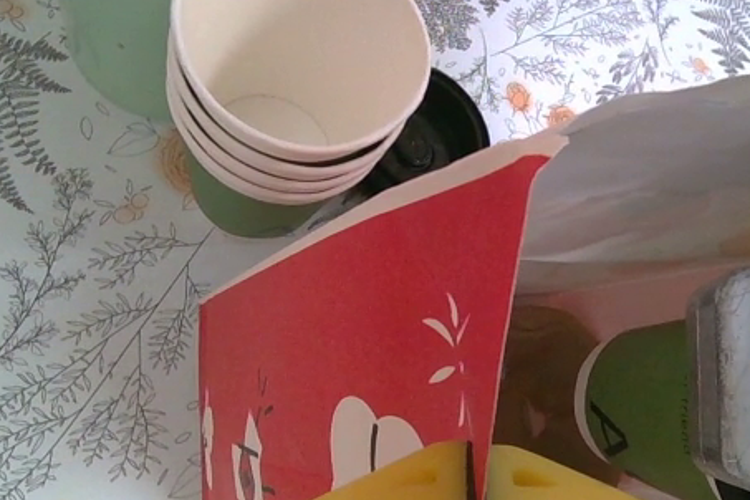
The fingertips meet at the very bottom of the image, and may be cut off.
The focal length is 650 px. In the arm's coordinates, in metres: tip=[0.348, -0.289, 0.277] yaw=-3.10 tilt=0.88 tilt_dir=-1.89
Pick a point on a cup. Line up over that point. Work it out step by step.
Cup: pixel (303, 48)
Where the gripper would land: (268, 479)
Error right in the picture ≈ -0.013 m, after correcting for the viewing angle (in raw pixels, the point is right of the landing spot)
Error up in the picture ≈ 0.179 m
Picture right, in the arm's axes = (cos(yaw), sin(yaw)) = (cos(-3.10), sin(-3.10)) = (-0.999, -0.042)
Picture up, in the arm's axes = (-sin(yaw), cos(yaw)) = (0.042, -0.999)
Move = error right * picture right + error up * picture up = -0.013 * (-0.999, -0.042) + 0.179 * (0.042, -0.999) = (0.021, -0.178) m
Target = tip + move = (0.348, -0.289) + (0.021, -0.178) = (0.369, -0.467) m
Distance to move = sqrt(0.021^2 + (-0.178)^2) = 0.179 m
Lined up before moving (within 0.02 m)? 0.179 >= 0.02, so no
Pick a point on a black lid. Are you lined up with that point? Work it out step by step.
Black lid: pixel (444, 131)
Where the gripper would land: (268, 479)
Error right in the picture ≈ 0.083 m
Error up in the picture ≈ 0.199 m
Picture right, in the arm's axes = (cos(yaw), sin(yaw)) = (cos(-3.10), sin(-3.10)) = (-0.999, -0.042)
Picture up, in the arm's axes = (-sin(yaw), cos(yaw)) = (0.042, -0.999)
Move = error right * picture right + error up * picture up = 0.083 * (-0.999, -0.042) + 0.199 * (0.042, -0.999) = (-0.075, -0.202) m
Target = tip + move = (0.348, -0.289) + (-0.075, -0.202) = (0.273, -0.491) m
Distance to move = sqrt((-0.075)^2 + (-0.202)^2) = 0.215 m
Lined up (within 0.02 m)? 0.215 >= 0.02, so no
